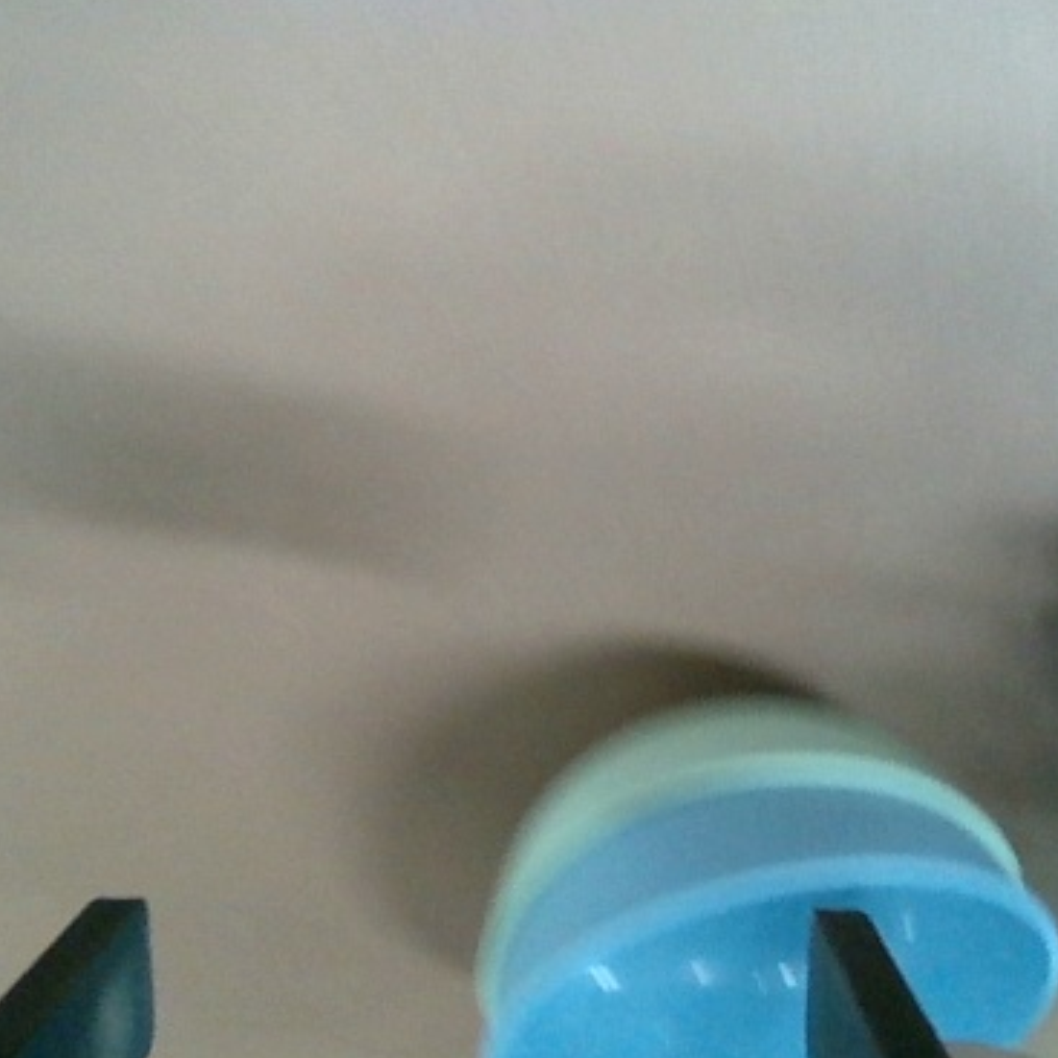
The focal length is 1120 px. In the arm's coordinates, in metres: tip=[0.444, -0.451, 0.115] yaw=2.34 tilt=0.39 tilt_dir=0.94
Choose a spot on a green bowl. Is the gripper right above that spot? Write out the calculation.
Green bowl: pixel (693, 759)
Where the gripper would land: (470, 575)
Error right in the image ≈ 0.048 m
Error up in the image ≈ -0.027 m
Image right, in the arm's axes = (cos(yaw), sin(yaw)) = (cos(2.34), sin(2.34)) = (-0.696, 0.718)
Image up, in the arm's axes = (-sin(yaw), cos(yaw)) = (-0.718, -0.696)
Move = error right × image right + error up × image up = 0.048 × (-0.696, 0.718) + (-0.027) × (-0.718, -0.696) = (-0.014, 0.053) m
Goal = tip + move = (0.444, -0.451) + (-0.014, 0.053) = (0.430, -0.398) m
Length of the move = √((-0.014)² + 0.053²) = 0.055 m
Lined up (within 0.02 m)? 0.055 ≥ 0.02, so no
